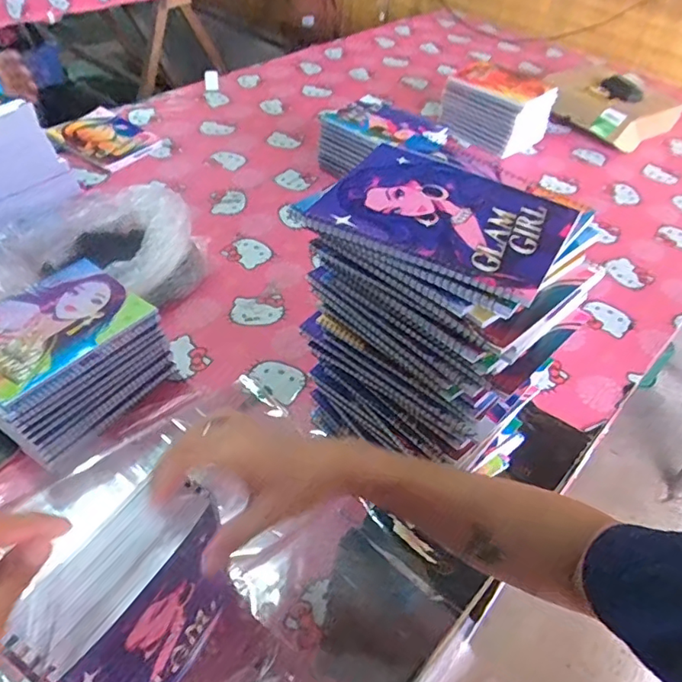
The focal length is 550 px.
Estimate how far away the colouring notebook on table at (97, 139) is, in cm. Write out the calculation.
Endpoints: (46, 130), (161, 143)
Real size: about 24.5 cm
Apparent size = sqrt((161 - 46)^2 + (143 - 130)^2) = 116 px
Depth = focal length * real size / apparent size = 550 * 24.5 / 116 = 116.2 cm
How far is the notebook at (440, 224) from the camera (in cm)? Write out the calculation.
Endpoints: (331, 185), (552, 265)
Real size: about 20.1 cm
Apparent size = sqrt((552 - 331)^2 + (265 - 185)^2) = 235 px
Depth = focal length * real size / apparent size = 550 * 20.1 / 235 = 47.0 cm
